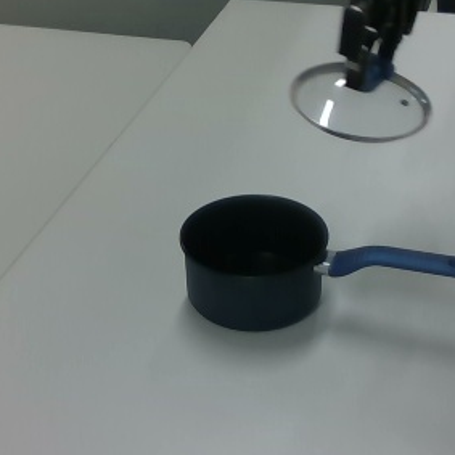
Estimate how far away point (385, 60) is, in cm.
117.3
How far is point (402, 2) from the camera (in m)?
1.104
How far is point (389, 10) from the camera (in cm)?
108.8
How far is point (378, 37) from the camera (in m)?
1.097
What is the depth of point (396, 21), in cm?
113.0
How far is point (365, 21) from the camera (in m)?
1.065
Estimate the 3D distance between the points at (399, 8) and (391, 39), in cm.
5.4
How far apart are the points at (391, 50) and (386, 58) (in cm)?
1.2
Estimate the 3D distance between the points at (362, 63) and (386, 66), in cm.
7.1
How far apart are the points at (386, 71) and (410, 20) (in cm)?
6.5
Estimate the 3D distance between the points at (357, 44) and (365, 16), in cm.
3.2
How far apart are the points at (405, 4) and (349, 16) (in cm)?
8.4
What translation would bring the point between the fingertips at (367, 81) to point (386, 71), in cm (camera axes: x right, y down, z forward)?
2.6, -1.4, 1.3
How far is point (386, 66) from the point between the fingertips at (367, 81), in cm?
3.3
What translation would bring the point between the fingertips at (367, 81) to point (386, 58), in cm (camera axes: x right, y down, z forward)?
2.4, -2.8, 0.6
